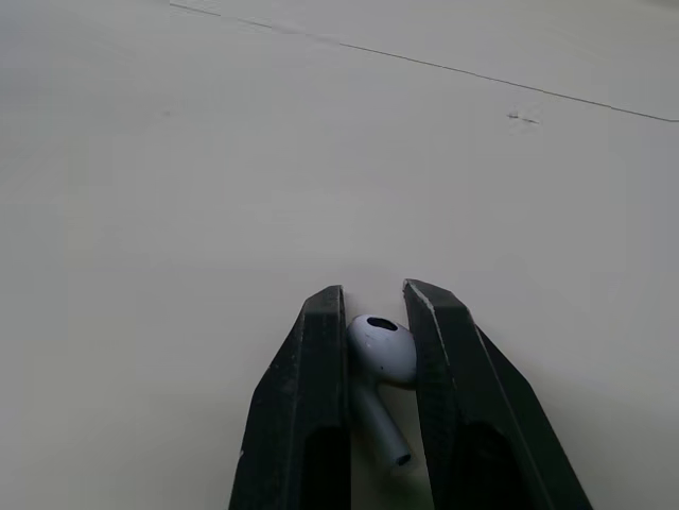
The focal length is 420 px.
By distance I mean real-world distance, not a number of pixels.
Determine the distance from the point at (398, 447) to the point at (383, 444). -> 0.1 in
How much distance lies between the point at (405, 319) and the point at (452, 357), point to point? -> 1.2 in
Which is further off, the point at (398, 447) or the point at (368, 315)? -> the point at (368, 315)
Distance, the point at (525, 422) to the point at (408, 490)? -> 1.2 in
